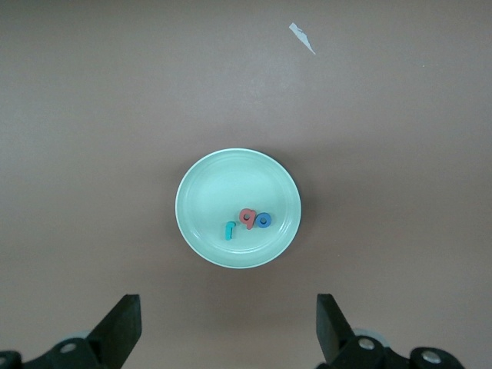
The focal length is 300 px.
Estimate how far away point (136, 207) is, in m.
0.50
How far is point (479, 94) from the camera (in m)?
0.44
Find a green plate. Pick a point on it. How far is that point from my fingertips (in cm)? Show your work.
Where the fingertips would meet: at (229, 300), depth: about 16.4 cm
Green plate: at (229, 181), depth: about 47.7 cm
Forward = object depth - fingertip depth = 47.7 - 16.4 = 31.3 cm
Right of the fingertips: about -2.0 cm
Down from the fingertips: about -7.3 cm
Distance = sqrt(forward^2 + right^2 + down^2) = sqrt(31.3^2 + (-2.0)^2 + (-7.3)^2) = 32.2 cm
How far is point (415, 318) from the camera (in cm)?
52.5
